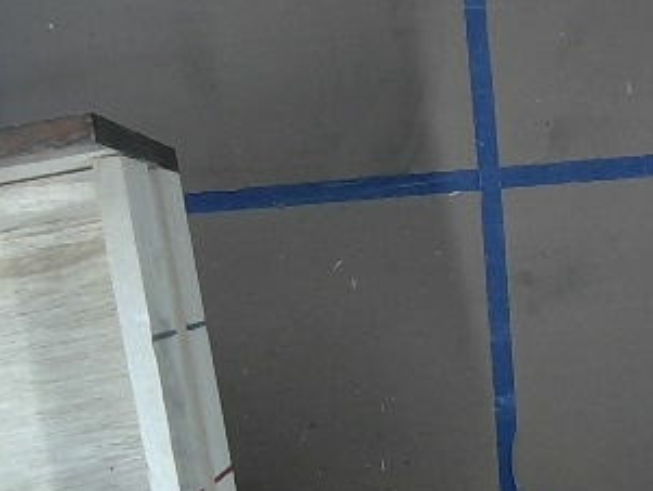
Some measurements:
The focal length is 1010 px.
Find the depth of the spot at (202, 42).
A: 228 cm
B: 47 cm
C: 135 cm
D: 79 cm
B
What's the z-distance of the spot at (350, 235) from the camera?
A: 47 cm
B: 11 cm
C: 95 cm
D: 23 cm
A
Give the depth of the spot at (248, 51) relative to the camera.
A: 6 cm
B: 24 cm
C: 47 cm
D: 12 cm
C
